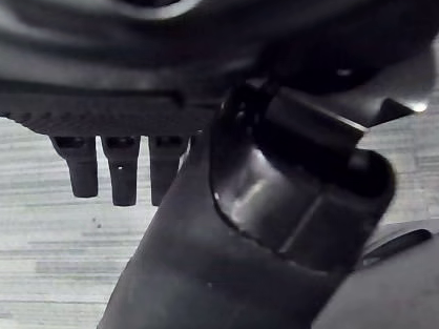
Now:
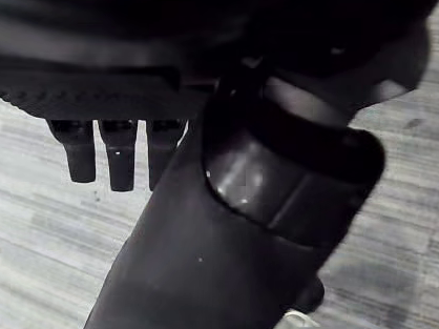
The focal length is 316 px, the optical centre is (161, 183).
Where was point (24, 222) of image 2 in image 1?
[28, 274]
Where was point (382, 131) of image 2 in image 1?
hidden
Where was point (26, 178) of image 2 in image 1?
[17, 229]
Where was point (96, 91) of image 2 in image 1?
on the gripper
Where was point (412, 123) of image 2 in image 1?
hidden
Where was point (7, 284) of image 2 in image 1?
out of view
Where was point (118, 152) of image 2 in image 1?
moved
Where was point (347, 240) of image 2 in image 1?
hidden
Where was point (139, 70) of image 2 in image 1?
on the gripper
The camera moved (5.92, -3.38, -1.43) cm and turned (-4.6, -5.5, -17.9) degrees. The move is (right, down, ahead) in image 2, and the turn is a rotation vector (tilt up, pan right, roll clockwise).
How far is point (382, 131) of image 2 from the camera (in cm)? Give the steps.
Same point in image 1: hidden, so can't triangulate
Depth by eye ≈ 58.3 cm
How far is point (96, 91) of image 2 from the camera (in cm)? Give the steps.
Same point in image 1: it moves with the camera, so can't triangulate
Depth by eye ≈ 6.9 cm
